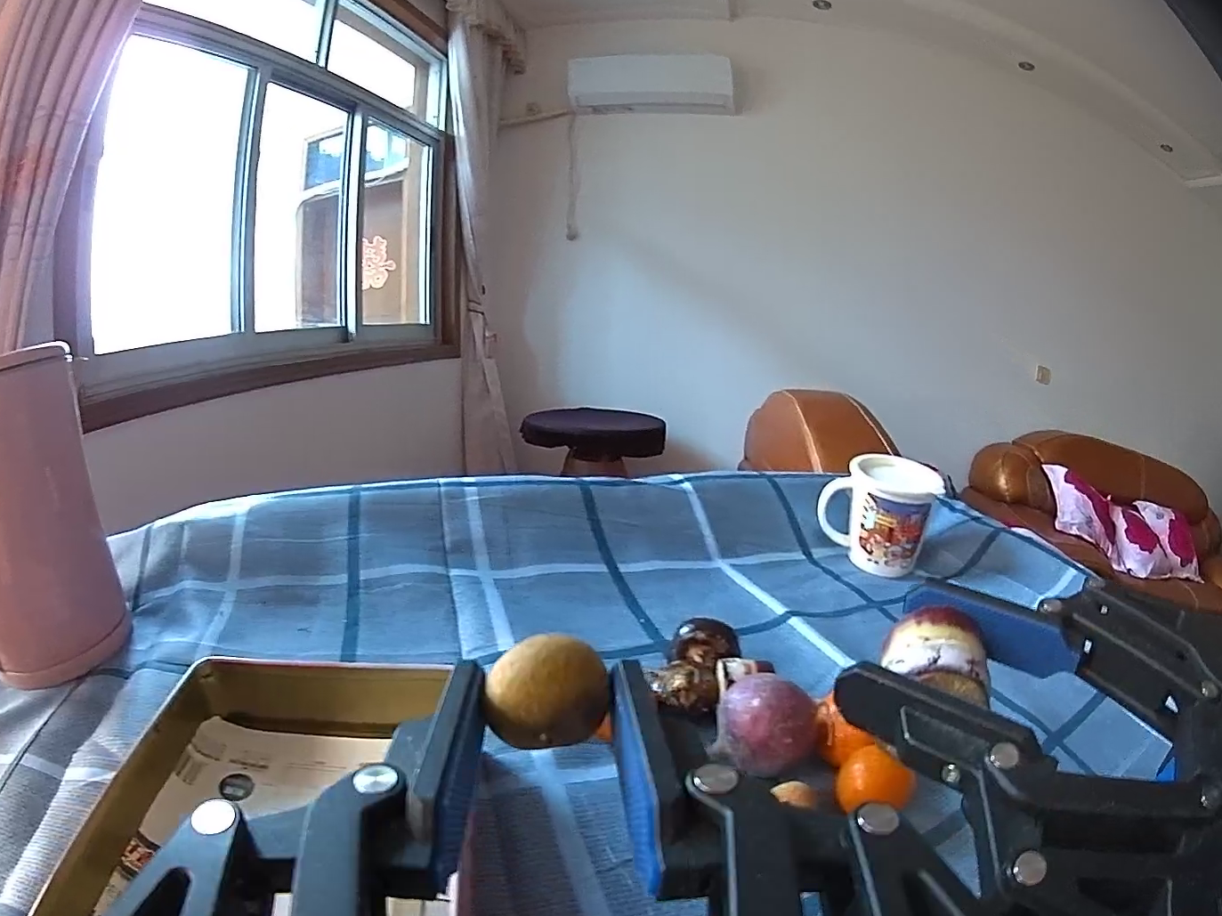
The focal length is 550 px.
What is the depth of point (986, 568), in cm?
39.8
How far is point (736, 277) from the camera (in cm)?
217.2
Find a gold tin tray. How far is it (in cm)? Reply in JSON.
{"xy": [262, 693], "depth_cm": 24.8}
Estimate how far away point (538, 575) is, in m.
0.421
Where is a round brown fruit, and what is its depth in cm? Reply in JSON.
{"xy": [549, 693], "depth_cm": 10.5}
